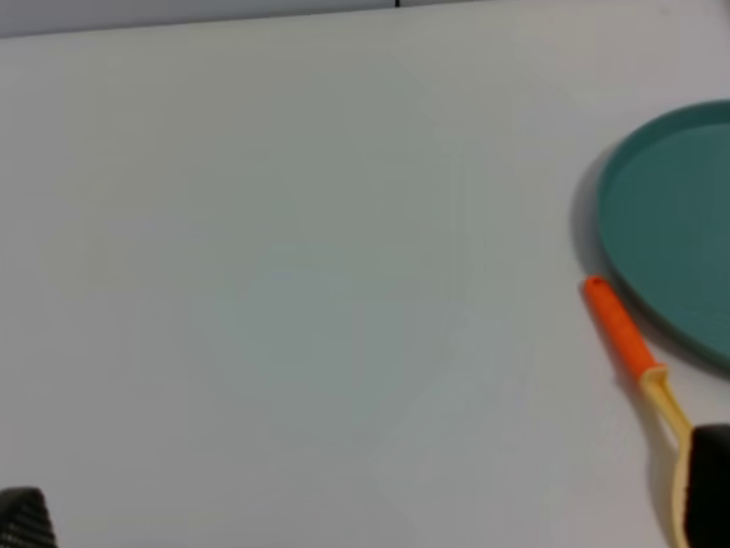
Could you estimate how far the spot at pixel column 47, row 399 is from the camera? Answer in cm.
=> roughly 41.4 cm
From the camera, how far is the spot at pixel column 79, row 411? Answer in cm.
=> roughly 40.8 cm
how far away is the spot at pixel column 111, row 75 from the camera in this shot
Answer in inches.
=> roughly 24.2 in
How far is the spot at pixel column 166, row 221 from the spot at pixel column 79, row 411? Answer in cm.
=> roughly 14.6 cm
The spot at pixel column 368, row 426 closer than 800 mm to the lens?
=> yes
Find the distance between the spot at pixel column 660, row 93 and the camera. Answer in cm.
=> roughly 57.0 cm
